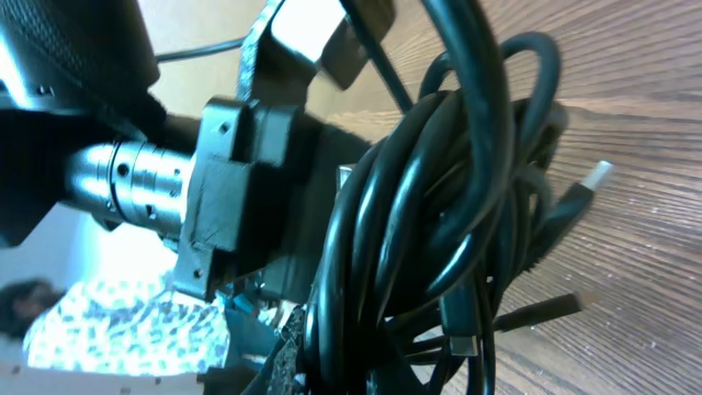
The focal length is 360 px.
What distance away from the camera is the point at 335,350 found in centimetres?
7.1

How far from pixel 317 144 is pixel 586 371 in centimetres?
20.3

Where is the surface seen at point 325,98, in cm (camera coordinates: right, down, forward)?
(-5.7, -24.4, 89.2)

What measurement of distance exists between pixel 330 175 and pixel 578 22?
0.907 ft

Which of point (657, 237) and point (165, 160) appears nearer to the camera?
point (165, 160)

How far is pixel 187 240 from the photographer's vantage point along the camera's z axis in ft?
0.35

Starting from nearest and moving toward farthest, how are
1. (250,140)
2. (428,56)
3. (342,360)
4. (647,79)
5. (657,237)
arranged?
(342,360) < (250,140) < (657,237) < (647,79) < (428,56)

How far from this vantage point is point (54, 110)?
130 mm

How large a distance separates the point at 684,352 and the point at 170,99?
867 millimetres

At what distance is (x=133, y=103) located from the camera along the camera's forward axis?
0.14 metres

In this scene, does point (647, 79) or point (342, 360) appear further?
point (647, 79)

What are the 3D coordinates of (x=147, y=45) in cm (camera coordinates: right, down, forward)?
(-8.0, -6.0, 14.0)

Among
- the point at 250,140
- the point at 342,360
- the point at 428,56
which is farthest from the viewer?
the point at 428,56

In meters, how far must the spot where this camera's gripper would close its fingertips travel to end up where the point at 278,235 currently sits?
0.04

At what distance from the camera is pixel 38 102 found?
5.04 inches

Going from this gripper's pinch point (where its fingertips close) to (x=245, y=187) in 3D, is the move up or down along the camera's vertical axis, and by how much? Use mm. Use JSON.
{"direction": "up", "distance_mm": 37}

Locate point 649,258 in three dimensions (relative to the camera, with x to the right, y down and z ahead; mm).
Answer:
(162, 34, 189)

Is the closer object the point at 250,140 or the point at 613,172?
the point at 250,140

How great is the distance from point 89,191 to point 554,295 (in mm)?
266

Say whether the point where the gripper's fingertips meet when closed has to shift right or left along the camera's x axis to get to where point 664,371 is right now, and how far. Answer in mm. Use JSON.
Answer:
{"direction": "right", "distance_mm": 153}

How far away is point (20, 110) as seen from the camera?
0.463ft

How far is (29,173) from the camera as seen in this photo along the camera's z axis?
0.488ft

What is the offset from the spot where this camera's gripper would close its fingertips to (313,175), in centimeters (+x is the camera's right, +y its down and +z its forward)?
(-1.2, -4.2, 2.8)

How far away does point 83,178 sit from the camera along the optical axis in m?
0.15

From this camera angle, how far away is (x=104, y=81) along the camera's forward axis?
0.418 feet

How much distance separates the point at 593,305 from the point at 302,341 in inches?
8.18

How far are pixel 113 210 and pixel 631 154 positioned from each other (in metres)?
0.28
